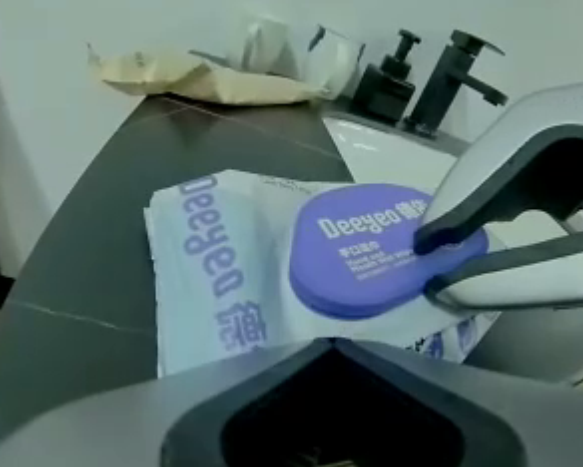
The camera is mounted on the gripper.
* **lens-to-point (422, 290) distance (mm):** 114
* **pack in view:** True
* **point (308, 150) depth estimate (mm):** 258
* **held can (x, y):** Held can not visible
